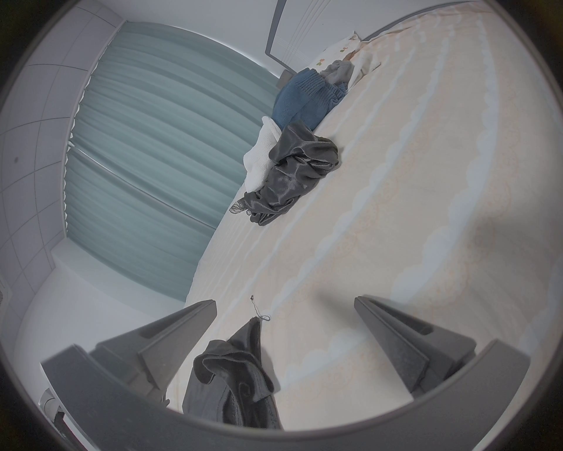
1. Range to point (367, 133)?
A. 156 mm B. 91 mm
A
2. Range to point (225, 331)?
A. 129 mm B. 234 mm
B
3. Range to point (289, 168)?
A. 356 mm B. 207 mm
B
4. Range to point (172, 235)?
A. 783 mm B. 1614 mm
B
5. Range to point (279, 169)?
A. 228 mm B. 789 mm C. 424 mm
A
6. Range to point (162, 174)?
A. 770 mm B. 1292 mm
B
